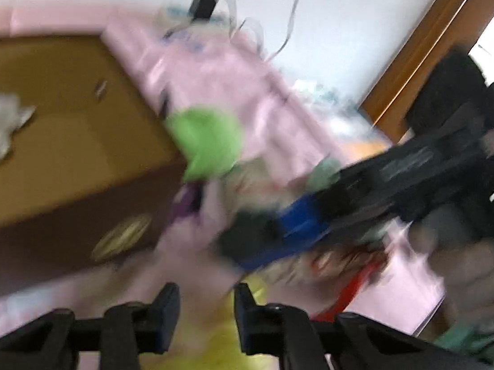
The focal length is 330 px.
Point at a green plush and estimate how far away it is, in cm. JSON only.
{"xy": [208, 135], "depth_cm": 31.1}
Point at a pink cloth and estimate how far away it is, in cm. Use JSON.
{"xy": [200, 70], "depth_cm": 53.0}
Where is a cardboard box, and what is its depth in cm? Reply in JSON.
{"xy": [26, 225], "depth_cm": 14.9}
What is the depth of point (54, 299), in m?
0.22
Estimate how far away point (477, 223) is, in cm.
12.9
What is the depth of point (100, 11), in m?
0.55
